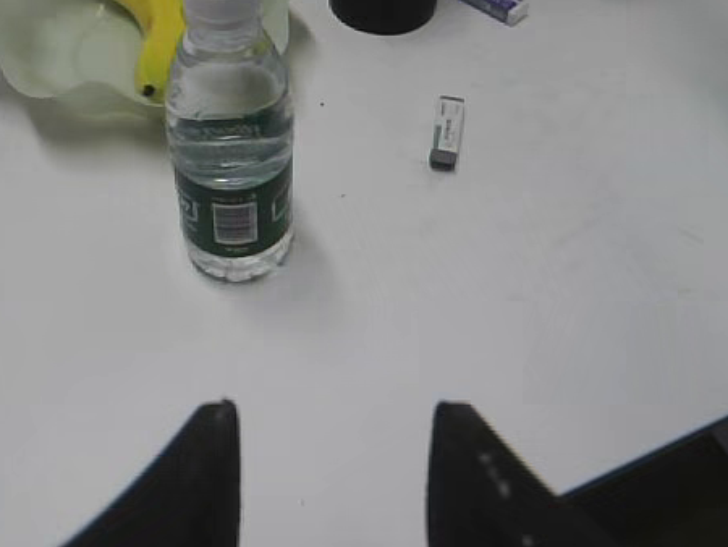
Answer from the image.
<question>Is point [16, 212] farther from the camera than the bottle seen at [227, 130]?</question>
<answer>Yep</answer>
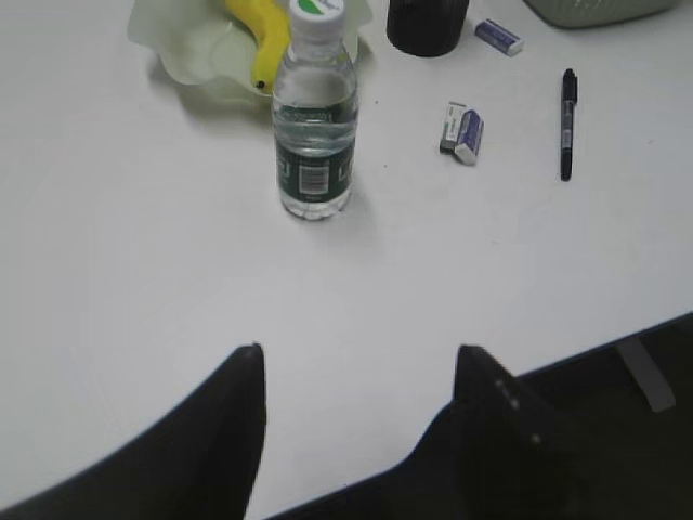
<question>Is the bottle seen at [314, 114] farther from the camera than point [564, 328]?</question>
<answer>Nope</answer>
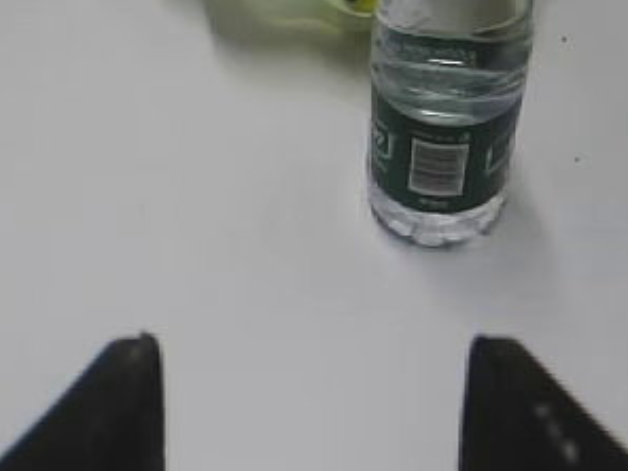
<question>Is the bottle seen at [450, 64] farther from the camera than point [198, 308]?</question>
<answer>Nope</answer>
